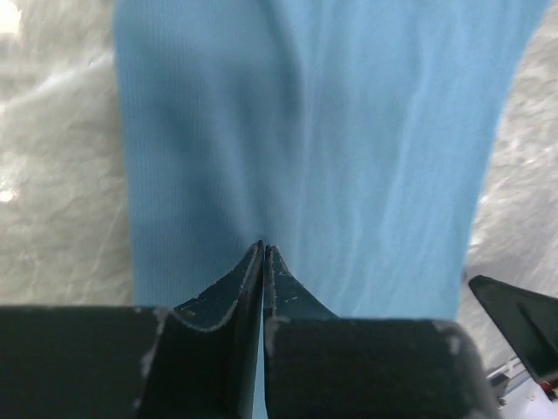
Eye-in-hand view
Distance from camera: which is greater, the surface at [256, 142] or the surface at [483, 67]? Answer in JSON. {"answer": "surface at [483, 67]"}
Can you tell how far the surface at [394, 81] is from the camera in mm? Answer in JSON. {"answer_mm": 186}
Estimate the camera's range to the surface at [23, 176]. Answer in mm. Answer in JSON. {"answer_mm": 113}
